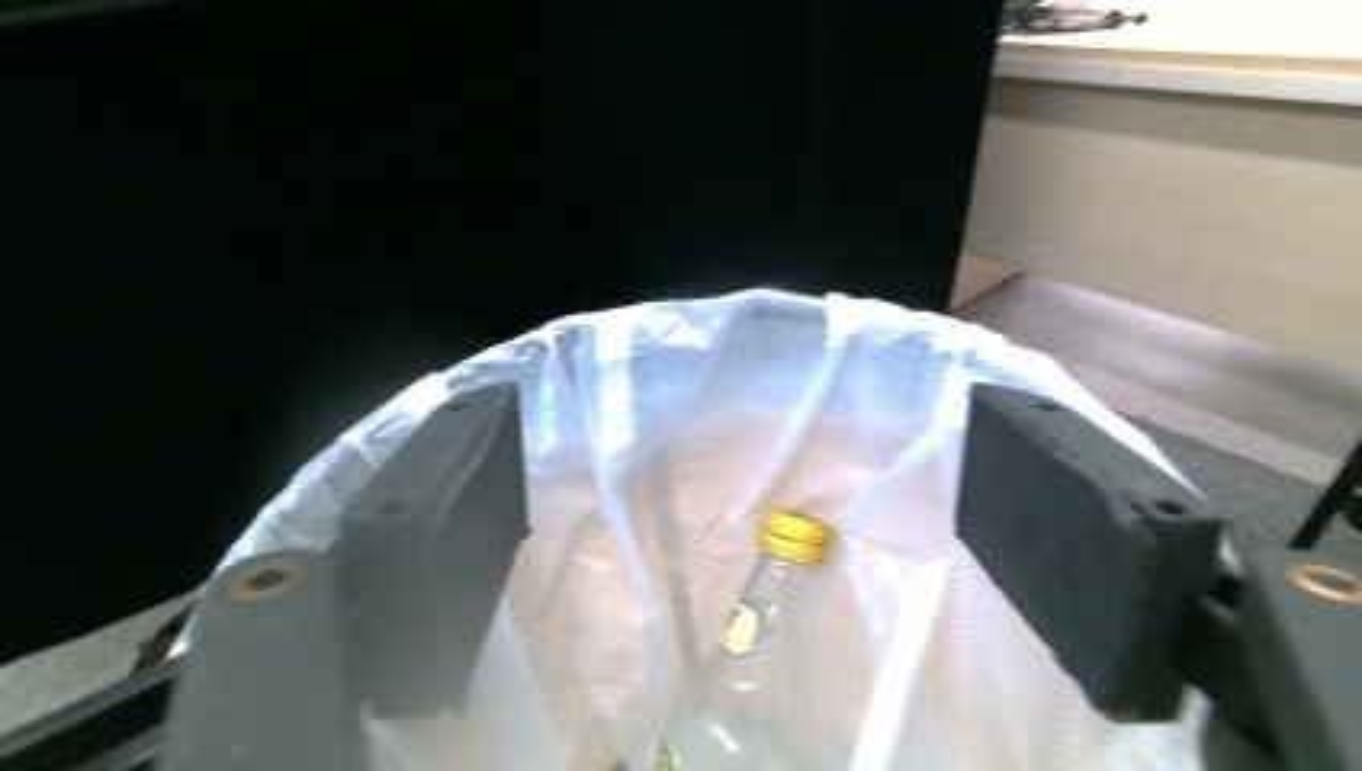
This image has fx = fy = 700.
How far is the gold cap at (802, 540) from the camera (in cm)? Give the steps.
True span ≈ 2.6 cm
Opposite edges: (764, 528), (828, 549)
Span in the image = √((828 - 764)² + (549 - 528)²) = 67 px
Depth = focal length × true span / span in the image = 700 × 2.6 / 67 = 27.2 cm
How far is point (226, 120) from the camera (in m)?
0.851
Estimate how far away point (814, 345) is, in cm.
24.7
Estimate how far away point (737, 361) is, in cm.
25.8
